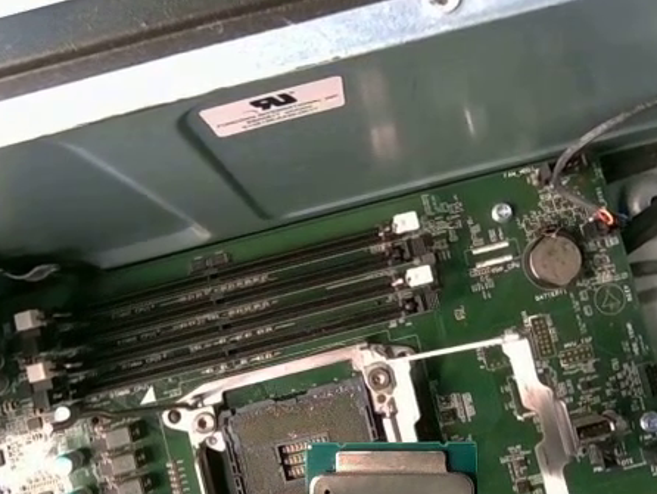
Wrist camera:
Between the surface at [202, 336] and the surface at [466, 102], the object deeper in the scene is the surface at [202, 336].
The range from the camera to the surface at [497, 211] is 0.231 meters.
The distance of the surface at [497, 211] from the surface at [584, 118] is about 0.051 meters.
